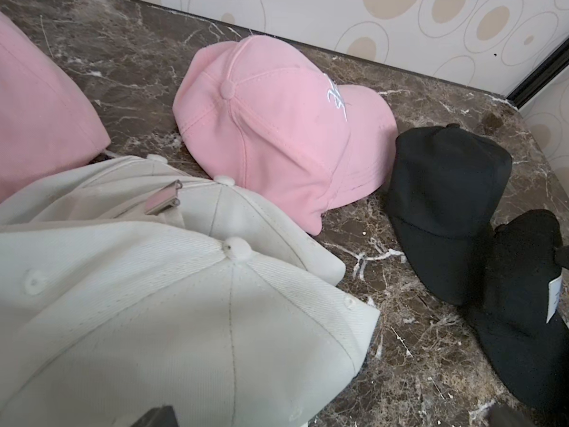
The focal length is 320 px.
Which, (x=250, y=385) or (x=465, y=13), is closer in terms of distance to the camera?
(x=250, y=385)

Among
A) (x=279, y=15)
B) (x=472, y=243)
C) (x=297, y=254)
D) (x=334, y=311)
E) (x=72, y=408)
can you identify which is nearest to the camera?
(x=72, y=408)

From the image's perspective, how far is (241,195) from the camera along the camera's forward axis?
22.6cm

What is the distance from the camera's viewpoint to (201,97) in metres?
0.30

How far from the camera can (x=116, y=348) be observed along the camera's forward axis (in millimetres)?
119

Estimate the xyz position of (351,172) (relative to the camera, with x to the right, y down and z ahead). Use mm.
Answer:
(77, -43, 355)

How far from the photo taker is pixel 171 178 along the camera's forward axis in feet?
0.76

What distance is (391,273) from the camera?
33.9 cm

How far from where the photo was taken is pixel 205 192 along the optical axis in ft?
0.72

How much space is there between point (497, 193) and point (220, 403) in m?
0.38

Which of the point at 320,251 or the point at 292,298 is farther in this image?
the point at 320,251

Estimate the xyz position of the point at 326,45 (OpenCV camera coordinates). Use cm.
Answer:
(7.3, -25.6, 54.0)

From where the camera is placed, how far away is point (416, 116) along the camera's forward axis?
0.50m

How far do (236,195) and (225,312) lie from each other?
100 mm

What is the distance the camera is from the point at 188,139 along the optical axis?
0.31 m

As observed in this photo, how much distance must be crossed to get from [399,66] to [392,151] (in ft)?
0.95

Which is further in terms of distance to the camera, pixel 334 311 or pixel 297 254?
pixel 297 254

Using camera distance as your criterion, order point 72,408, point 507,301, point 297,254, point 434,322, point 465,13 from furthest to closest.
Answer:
point 465,13 > point 434,322 > point 507,301 > point 297,254 > point 72,408

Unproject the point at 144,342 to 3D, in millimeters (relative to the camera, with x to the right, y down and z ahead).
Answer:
(-50, 45, 122)

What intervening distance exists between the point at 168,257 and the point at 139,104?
0.25 metres

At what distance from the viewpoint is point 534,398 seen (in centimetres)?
30.8

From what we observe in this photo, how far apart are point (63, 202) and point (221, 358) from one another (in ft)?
0.51

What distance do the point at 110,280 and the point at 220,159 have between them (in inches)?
7.54
